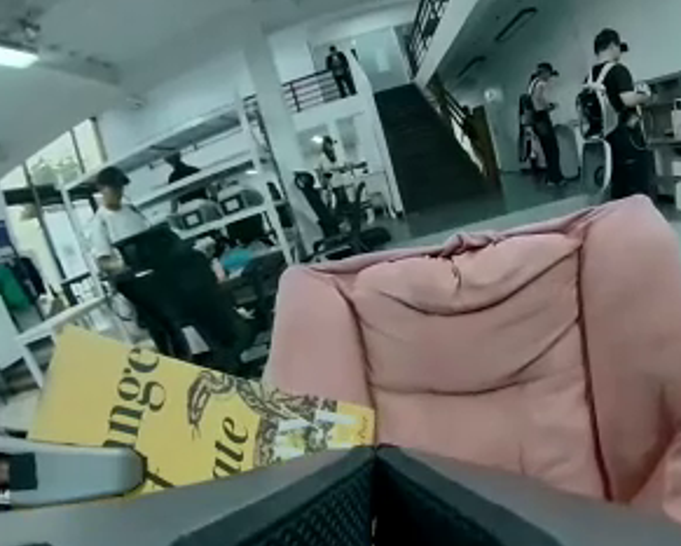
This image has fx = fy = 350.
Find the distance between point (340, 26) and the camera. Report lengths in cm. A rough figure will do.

443 cm

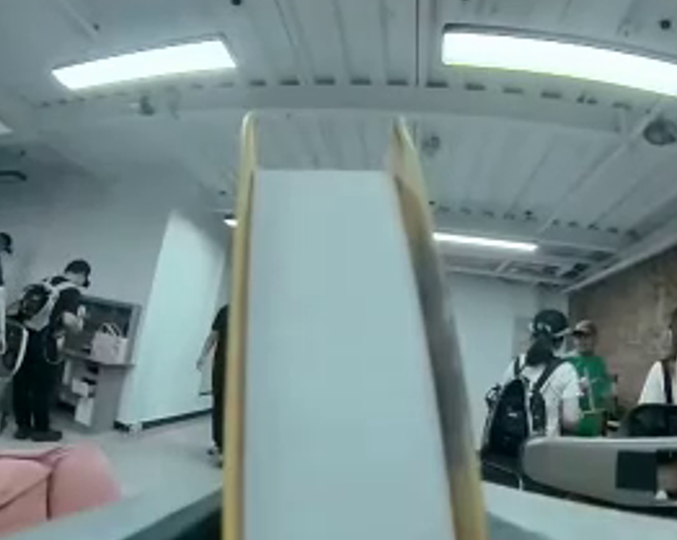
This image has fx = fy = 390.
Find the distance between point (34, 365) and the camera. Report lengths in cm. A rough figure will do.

253 cm

